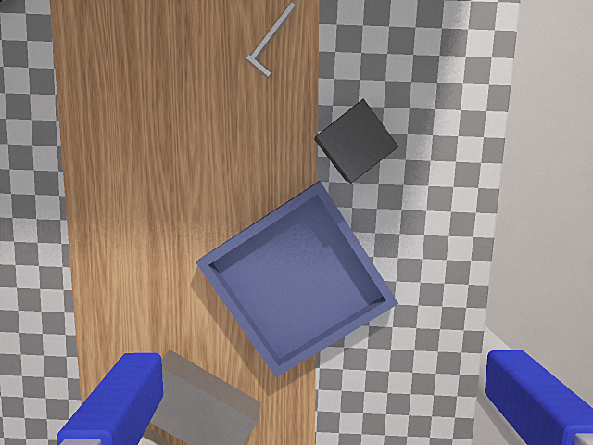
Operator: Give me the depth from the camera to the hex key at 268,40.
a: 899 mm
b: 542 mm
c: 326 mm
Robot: c
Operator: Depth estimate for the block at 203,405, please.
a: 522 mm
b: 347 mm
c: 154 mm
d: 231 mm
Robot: b
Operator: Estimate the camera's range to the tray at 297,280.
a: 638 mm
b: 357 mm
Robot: b
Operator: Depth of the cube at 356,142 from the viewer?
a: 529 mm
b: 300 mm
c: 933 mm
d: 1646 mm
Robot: b
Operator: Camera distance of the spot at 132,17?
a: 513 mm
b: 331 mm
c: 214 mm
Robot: b
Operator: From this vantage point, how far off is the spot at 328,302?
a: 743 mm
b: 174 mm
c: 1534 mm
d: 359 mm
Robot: d
